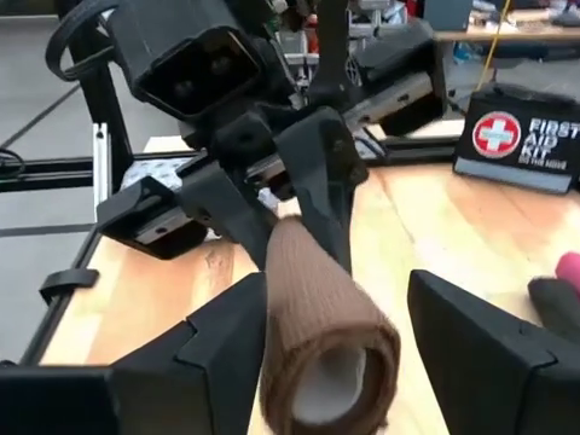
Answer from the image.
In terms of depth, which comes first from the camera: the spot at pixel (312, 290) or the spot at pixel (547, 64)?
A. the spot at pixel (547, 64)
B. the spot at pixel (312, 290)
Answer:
B
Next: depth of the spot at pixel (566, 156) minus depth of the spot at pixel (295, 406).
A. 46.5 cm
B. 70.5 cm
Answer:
A
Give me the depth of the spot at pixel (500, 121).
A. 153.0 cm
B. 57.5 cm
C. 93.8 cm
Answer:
B
